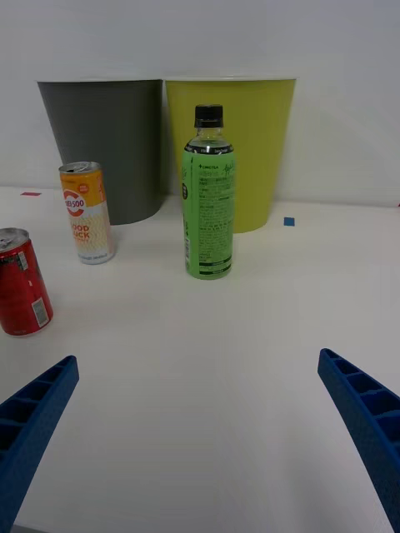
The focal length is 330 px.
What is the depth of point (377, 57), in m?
0.531
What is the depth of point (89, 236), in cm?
44.5
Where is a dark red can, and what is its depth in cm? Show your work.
Pixel: (24, 301)
Opposite edges: (26, 231), (26, 334)
Size in the image = 334 − 231 = 103 px
Real size ≈ 10.7 cm
Depth = focal length × real size ÷ size in the image = 330 × 10.7 ÷ 103 = 34.3 cm
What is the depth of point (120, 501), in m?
0.213
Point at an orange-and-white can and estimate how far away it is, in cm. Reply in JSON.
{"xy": [82, 187], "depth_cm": 41.0}
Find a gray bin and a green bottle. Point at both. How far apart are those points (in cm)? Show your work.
Gray bin: at (122, 128), depth ≈ 49.4 cm
Green bottle: at (208, 165), depth ≈ 35.3 cm
Offset in the image plane ≈ 16.1 cm
Depth offset = 49.4 − 35.3 = 14.1 cm
Total distance = √(offset in the image plane² + depth offset²) = √(16.1² + 14.1²) = 21.4 cm
